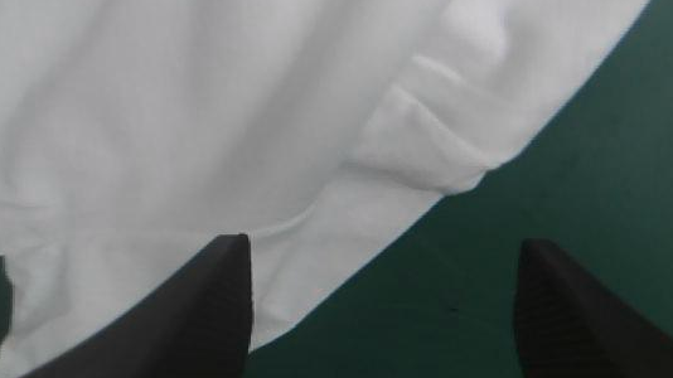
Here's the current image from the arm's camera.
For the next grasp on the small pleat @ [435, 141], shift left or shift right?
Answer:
right
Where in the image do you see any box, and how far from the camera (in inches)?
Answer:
Box not found.
